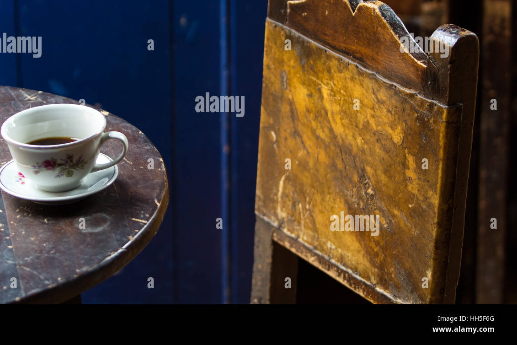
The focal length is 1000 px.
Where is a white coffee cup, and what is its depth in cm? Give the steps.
Location: (63, 156)
Opposite edges: (7, 144), (128, 144)
Size in the image = 128 - 7 = 121 px
Actual size ≈ 11.7 cm
Depth = focal length × actual size / size in the image = 1000 × 11.7 / 121 = 96.7 cm
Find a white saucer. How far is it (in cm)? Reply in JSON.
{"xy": [59, 196], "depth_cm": 95.1}
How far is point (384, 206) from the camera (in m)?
1.010
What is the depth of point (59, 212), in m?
0.952
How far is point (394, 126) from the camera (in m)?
0.979
